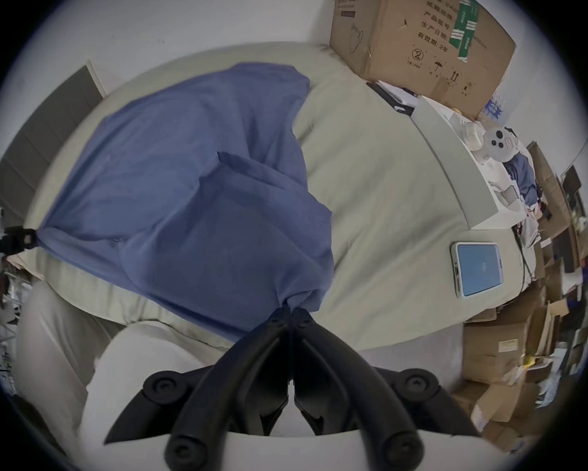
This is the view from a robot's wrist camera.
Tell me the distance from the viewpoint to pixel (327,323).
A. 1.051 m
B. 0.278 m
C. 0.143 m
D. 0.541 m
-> C. 0.143 m
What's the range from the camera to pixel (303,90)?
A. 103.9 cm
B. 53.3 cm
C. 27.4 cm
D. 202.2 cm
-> C. 27.4 cm
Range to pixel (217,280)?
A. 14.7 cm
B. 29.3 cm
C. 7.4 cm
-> A. 14.7 cm
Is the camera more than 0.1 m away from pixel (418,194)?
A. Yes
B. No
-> A. Yes
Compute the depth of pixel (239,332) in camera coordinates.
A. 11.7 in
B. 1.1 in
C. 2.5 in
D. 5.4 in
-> D. 5.4 in
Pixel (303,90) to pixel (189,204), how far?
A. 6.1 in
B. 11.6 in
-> B. 11.6 in
